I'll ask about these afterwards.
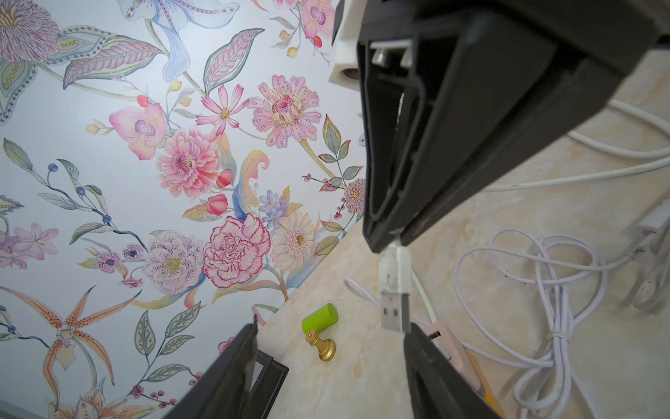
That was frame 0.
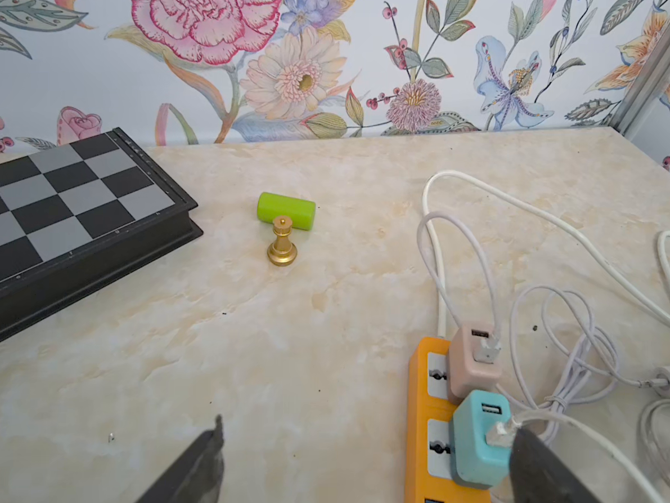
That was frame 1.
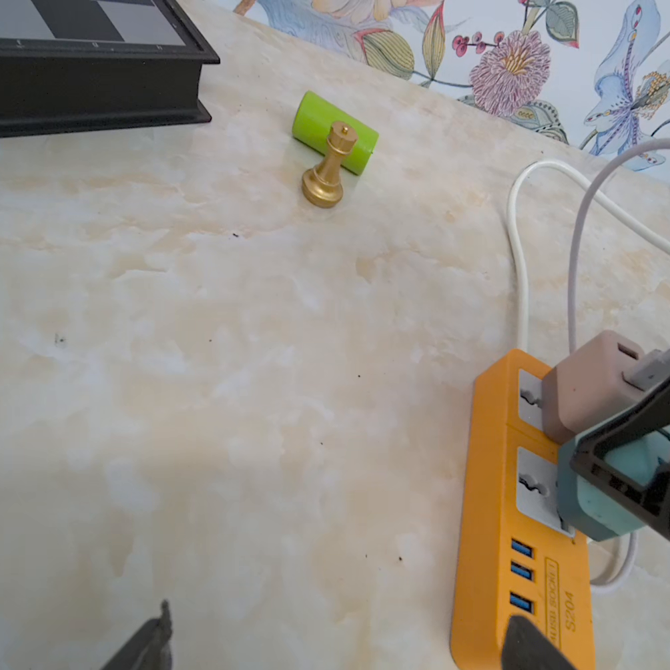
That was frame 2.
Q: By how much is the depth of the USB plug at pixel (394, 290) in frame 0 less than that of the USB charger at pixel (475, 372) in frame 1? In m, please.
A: 0.16 metres.
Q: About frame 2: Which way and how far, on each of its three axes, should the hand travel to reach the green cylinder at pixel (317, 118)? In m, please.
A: Left: 0.02 metres / up: 0.10 metres / forward: 0.29 metres.
